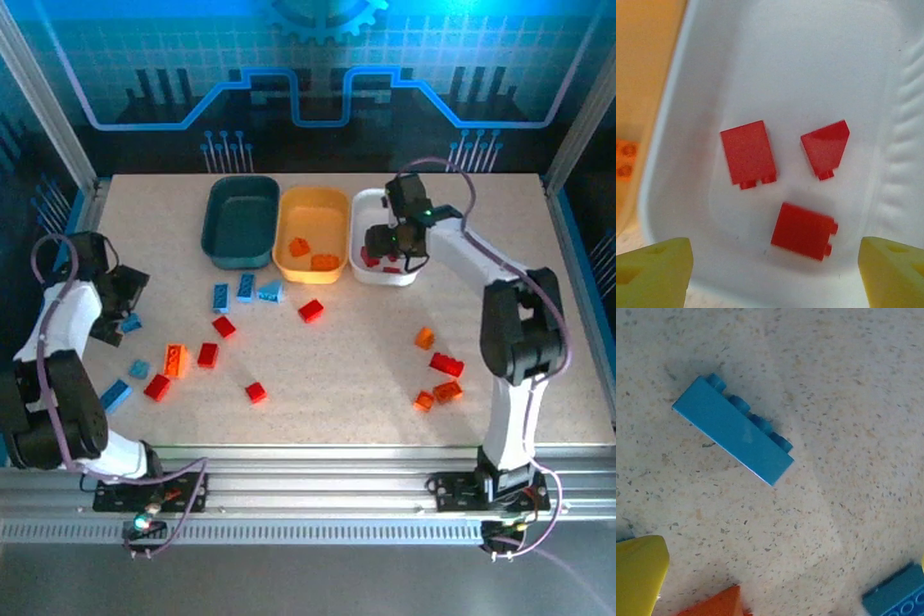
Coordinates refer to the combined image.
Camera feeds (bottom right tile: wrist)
Question: Tell me the sideways distance I'd have to cover to line up with the studded blue brick located at [898, 598]. Give it in cm. Reply in plain English.
Answer: Something like 8.7 centimeters to the right.

Question: What's the lateral misalignment of the long blue brick located at [734, 430] relative to the jaws? Give it in cm. Reply in plain English.
Answer: About 3.0 centimeters to the left, I think.

Question: How much approach distance remains between the fingertips and the long blue brick located at [734, 430]? Give it in cm. Reply in plain English.
Answer: 5.1 centimeters ahead.

Question: Need depth of the studded blue brick located at [898, 598] from the camera. Give it in cm. Reply in plain English.
Answer: Depth: 21.4 centimeters.

Question: by how far is the studded blue brick located at [898, 598] above or below the gripper axis in the wrist cam image
Give it in cm. Reply in plain English.
Answer: 13.0 centimeters down in the tool frame.

